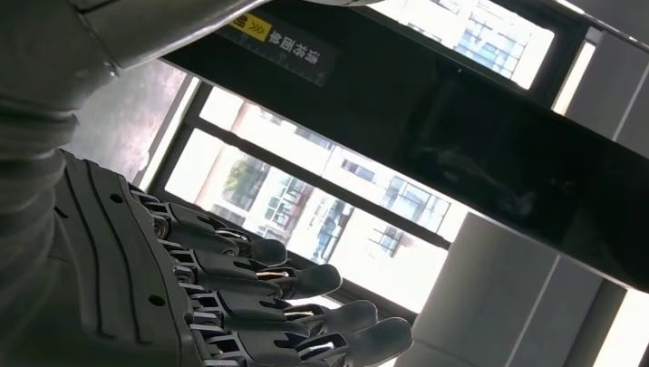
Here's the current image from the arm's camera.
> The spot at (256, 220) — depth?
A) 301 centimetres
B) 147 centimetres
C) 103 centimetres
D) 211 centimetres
A)
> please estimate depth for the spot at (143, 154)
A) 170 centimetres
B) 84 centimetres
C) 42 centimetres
B)
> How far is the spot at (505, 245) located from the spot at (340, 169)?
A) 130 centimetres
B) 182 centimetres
A)
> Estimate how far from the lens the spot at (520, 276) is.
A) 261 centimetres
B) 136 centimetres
A)
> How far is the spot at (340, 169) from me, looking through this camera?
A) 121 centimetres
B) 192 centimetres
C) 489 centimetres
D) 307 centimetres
D)
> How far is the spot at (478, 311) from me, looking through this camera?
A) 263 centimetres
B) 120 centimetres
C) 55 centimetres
A)
